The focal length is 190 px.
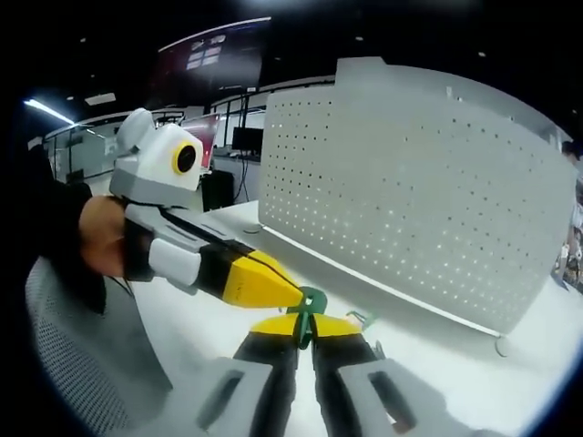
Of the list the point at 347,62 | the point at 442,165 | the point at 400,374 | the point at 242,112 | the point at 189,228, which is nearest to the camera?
the point at 400,374

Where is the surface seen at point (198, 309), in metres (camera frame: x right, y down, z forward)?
(-0.164, 0.137, 0.250)

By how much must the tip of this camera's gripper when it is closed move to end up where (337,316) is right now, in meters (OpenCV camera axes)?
(0.046, 0.095, 0.152)

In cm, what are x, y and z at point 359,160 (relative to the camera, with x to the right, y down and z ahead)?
(10.3, -11.1, 32.2)

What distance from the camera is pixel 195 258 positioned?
0.09 m

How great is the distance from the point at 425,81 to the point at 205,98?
2.86 metres

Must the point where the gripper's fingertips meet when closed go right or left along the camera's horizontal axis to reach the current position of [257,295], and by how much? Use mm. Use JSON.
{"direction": "left", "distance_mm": 37}

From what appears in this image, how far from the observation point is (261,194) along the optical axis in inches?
20.20

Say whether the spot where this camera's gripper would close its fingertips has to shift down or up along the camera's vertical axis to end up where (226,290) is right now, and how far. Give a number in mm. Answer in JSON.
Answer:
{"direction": "up", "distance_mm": 17}

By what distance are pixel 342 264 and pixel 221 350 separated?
0.958 feet

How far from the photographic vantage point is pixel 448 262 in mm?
254

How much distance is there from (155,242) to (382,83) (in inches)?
126.55

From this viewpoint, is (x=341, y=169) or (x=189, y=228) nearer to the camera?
(x=189, y=228)

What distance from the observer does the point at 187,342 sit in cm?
19.0

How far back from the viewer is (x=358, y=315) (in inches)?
11.14

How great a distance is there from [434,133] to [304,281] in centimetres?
34.8

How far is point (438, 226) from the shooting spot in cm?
25.7

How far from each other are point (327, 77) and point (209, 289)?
4059mm

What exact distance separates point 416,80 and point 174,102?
294.1 cm

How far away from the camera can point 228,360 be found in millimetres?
52

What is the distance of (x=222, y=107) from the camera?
16.997ft

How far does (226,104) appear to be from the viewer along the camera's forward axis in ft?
16.56

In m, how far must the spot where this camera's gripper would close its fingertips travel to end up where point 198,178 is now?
0.14

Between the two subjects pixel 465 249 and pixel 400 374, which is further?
pixel 465 249

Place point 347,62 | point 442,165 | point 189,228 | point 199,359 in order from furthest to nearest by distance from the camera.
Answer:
point 347,62
point 442,165
point 199,359
point 189,228

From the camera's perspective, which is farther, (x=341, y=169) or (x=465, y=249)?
(x=341, y=169)

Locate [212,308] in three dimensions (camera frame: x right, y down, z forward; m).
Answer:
(-0.141, 0.135, 0.260)
